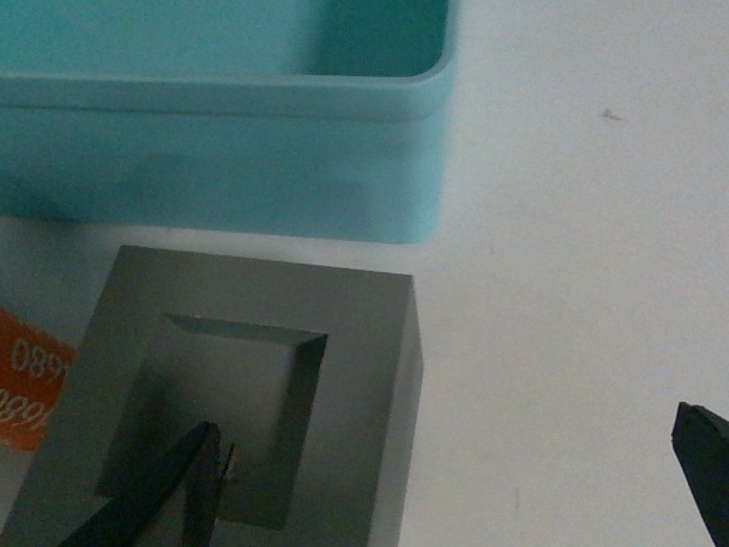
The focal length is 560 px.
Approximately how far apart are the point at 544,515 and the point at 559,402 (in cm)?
4.3

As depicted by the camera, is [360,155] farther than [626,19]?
No

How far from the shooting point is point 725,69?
0.282 meters

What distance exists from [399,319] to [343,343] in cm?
1.7

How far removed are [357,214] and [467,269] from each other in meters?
0.056

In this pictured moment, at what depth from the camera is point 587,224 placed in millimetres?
250

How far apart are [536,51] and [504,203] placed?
0.101 meters

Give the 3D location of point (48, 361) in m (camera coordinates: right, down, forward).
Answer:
(-0.123, 0.035, 0.220)

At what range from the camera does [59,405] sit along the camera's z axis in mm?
160

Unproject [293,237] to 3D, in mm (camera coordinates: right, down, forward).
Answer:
(-33, -17, 267)

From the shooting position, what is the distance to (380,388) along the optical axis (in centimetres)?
14.7

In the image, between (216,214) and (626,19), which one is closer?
(216,214)

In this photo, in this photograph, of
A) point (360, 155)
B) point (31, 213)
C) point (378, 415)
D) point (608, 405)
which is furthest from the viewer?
point (31, 213)

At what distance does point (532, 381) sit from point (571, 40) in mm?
194

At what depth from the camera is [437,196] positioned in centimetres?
23.3

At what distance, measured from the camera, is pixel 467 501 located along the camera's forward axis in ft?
0.663

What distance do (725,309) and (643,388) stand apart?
1.97 inches

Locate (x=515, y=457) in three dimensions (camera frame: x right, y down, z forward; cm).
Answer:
(5.7, 6.9, 20.7)

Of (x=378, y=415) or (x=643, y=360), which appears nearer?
(x=378, y=415)

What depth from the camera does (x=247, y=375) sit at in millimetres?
170

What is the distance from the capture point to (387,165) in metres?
0.193

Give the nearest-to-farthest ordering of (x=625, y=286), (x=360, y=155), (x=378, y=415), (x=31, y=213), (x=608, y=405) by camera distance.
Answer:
1. (x=378, y=415)
2. (x=360, y=155)
3. (x=608, y=405)
4. (x=625, y=286)
5. (x=31, y=213)

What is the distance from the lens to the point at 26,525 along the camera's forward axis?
0.476 ft
